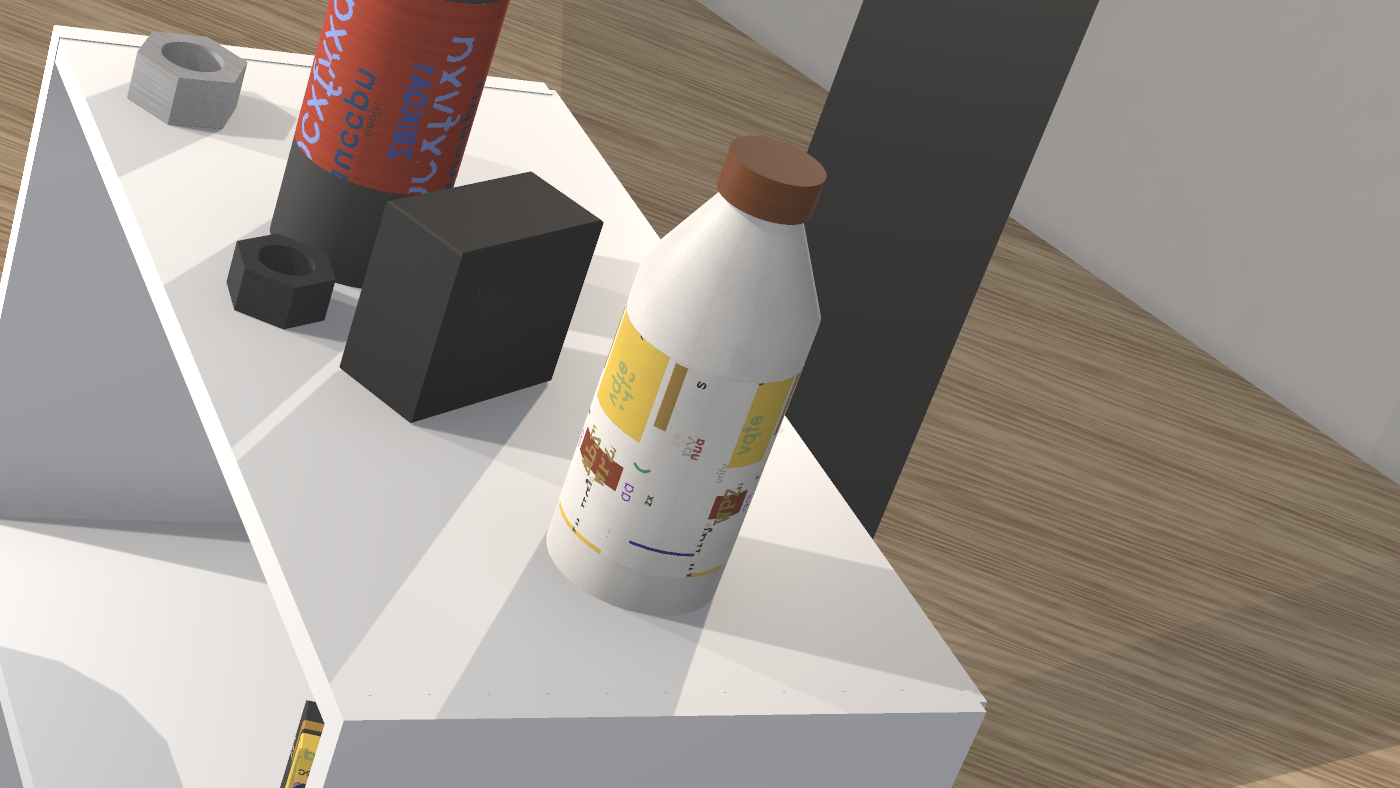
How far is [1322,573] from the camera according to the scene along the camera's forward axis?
11.824 feet

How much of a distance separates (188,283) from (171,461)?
284 millimetres

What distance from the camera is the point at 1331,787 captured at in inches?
123.45

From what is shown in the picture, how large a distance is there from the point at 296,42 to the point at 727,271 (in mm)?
3395

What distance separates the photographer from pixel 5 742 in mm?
1210

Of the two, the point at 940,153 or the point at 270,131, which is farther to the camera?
the point at 940,153

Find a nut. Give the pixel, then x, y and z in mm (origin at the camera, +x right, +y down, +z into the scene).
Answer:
[280,281], at (-143, -38, 872)

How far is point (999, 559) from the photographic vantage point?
3355 mm

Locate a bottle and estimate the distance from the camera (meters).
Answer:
(694, 390), 0.761 meters

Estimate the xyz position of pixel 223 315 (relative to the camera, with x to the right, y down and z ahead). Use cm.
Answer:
(-16.3, -2.7, 87.5)

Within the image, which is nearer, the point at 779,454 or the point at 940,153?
the point at 779,454

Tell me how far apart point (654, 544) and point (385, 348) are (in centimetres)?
12.7

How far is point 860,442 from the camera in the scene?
2299 millimetres

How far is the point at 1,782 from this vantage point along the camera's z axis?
1223mm

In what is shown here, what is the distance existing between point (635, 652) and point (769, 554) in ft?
0.29

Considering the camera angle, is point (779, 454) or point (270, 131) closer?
point (779, 454)

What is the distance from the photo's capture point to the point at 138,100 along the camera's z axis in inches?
38.85

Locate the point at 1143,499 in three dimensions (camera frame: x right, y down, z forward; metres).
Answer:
(0.627, 0.149, 3.625)

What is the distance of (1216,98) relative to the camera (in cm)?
404.0
